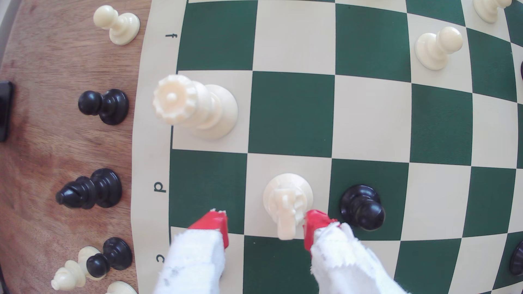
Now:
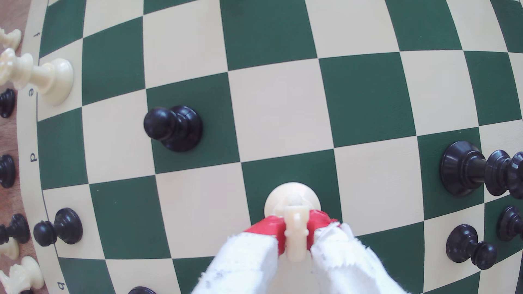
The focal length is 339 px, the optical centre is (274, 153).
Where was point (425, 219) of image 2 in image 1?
[494, 288]
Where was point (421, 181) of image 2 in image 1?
[501, 264]
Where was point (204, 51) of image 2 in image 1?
[394, 137]
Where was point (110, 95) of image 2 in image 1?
[289, 153]
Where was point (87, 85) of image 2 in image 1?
[259, 131]
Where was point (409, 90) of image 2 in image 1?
[515, 198]
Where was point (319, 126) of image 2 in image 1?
[460, 220]
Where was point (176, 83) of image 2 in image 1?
[364, 161]
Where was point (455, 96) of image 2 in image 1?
out of view
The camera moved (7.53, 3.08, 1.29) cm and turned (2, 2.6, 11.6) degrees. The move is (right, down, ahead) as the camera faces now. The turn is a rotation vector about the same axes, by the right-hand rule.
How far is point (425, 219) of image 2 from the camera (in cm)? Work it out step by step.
Match in image 1: (494, 288)
Lens distortion: too large to triangulate
Depth by eye: about 13.2 cm
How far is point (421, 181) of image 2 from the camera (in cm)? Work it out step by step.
Match in image 1: (501, 264)
Lens distortion: too large to triangulate
Depth by eye: about 13.2 cm
